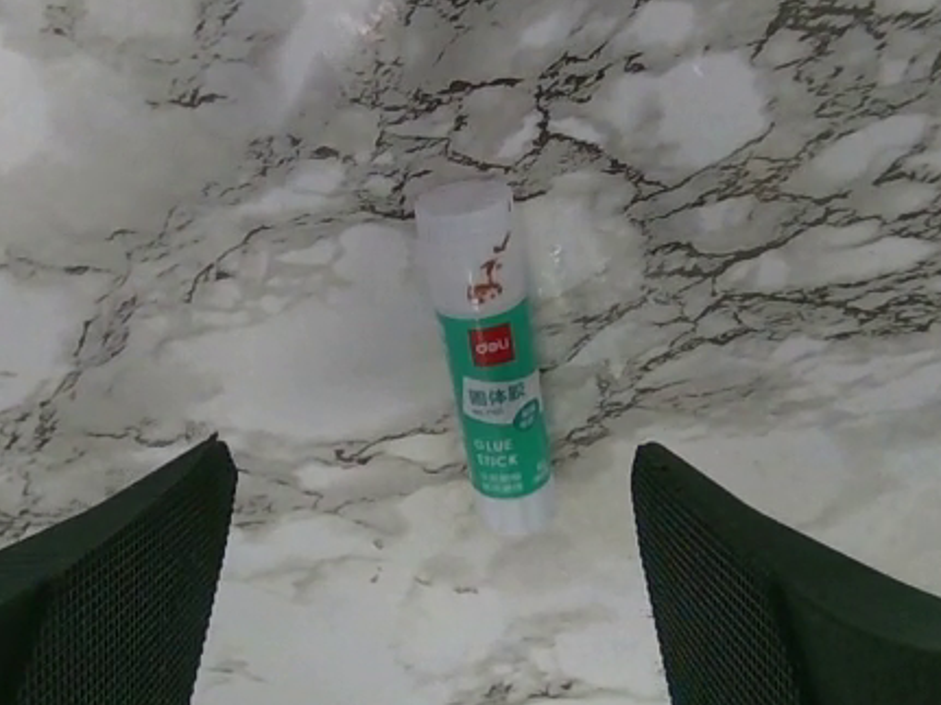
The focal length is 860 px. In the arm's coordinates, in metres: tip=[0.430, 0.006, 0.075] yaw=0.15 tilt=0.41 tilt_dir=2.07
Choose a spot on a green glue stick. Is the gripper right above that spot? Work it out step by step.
Green glue stick: pixel (470, 247)
Where the gripper would land: (461, 366)
Gap right in the image: about 0.002 m
Gap up in the image: about 0.027 m
Image right, in the arm's axes = (cos(yaw), sin(yaw)) = (cos(0.15), sin(0.15)) = (0.989, 0.149)
Image up, in the arm's axes = (-sin(yaw), cos(yaw)) = (-0.149, 0.989)
Move = gap right * image right + gap up * image up = 0.002 * (0.989, 0.149) + 0.027 * (-0.149, 0.989) = (-0.002, 0.027) m
Goal = tip + move = (0.430, 0.006) + (-0.002, 0.027) = (0.428, 0.033) m
Distance to move = sqrt((-0.002)^2 + 0.027^2) = 0.027 m
Lined up (within 0.02 m)? 0.027 >= 0.02, so no
